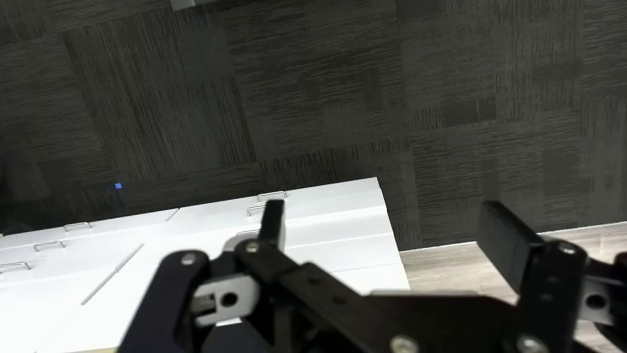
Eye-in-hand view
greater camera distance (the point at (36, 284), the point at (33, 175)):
the point at (33, 175)
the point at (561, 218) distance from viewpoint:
1.52 m
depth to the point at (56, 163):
1.56 m
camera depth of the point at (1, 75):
1.44 m
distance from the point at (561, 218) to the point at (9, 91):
2.34 m
